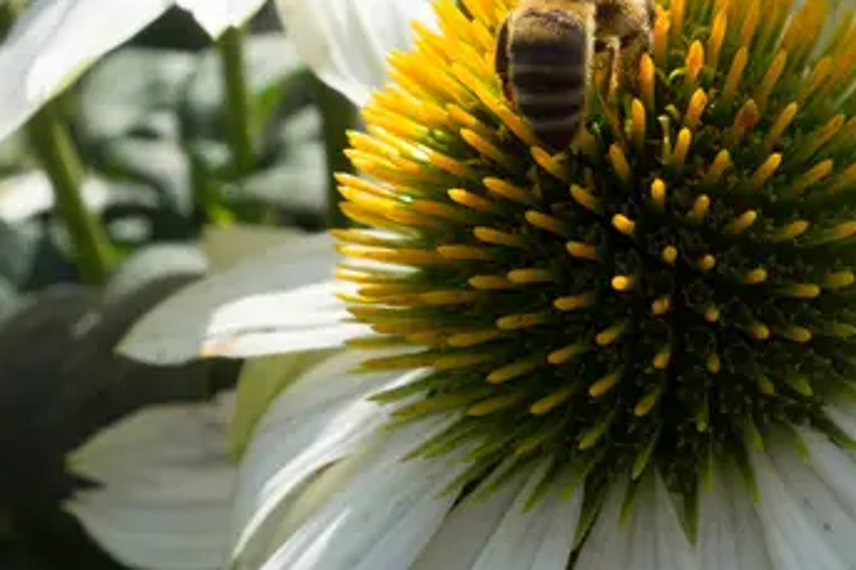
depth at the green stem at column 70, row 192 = 19.3cm.
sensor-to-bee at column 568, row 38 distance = 13.8cm.
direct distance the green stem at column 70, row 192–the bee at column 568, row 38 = 7.0cm.
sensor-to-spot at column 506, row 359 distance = 14.5cm.
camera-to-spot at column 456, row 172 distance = 14.8cm.
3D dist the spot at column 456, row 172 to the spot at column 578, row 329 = 1.3cm.
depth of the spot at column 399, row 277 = 15.0cm.
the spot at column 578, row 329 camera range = 14.4cm.
